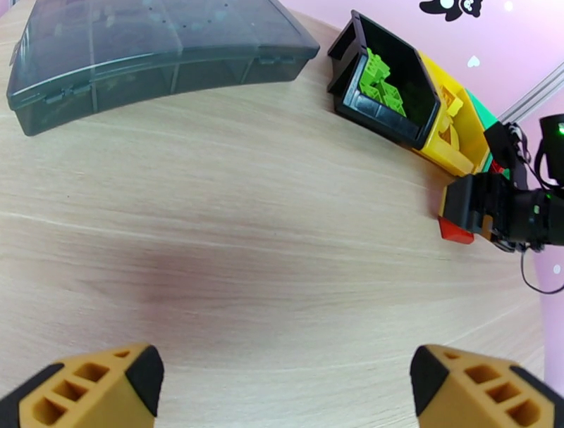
How much do I need to move up or down, in my own frame, to center the gripper on the closed dark-grey organizer box at x=156, y=55?
A. down by 0.11 m B. up by 0.11 m
Answer: B
Along the approach axis, how far is the closed dark-grey organizer box at x=156, y=55 ahead of the jaws?
A. 0.05 m B. 0.16 m C. 0.09 m D. 0.29 m
Answer: B
How far in the gripper's pointing direction does the black bin at x=381, y=116 lie beyond the fingertips?
A. 0.13 m B. 0.25 m
Answer: B
The closed dark-grey organizer box at x=156, y=55 left of the gripper?
A. Yes B. No
Answer: A
From the wrist camera view, is the black bin at x=381, y=116 on the gripper's left side?
A. Yes B. No
Answer: B
In the gripper's own coordinates, how far up or down is the black bin at x=381, y=116 from its approach axis?
A. up by 0.05 m B. down by 0.05 m
Answer: A
